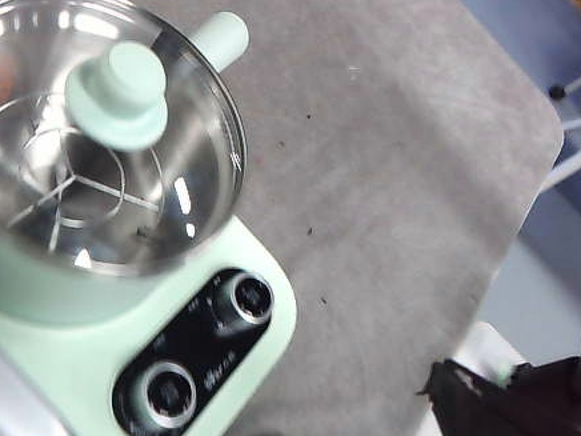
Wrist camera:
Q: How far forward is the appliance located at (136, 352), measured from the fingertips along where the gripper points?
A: Close to 199 millimetres.
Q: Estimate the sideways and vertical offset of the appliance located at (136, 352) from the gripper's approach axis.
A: You'd move 43 millimetres to the left and 114 millimetres down.
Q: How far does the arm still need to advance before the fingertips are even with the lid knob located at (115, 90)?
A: Estimated 160 millimetres.
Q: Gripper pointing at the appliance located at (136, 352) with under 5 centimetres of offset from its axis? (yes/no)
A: no
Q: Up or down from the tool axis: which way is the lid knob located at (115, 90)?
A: In the gripper's frame, pointing straight at the lid knob located at (115, 90) requires the gripper to move up.
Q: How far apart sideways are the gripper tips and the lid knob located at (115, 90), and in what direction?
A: About 42 millimetres to the left.
